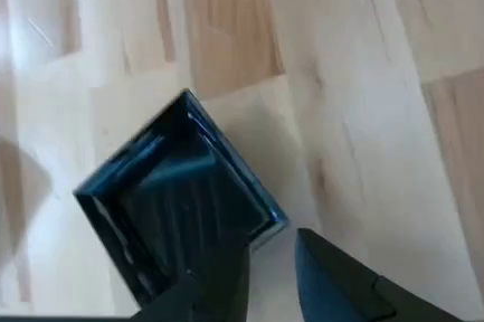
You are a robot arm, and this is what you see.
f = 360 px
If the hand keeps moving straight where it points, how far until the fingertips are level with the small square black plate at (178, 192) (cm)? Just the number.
3
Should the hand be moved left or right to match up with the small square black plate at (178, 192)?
left
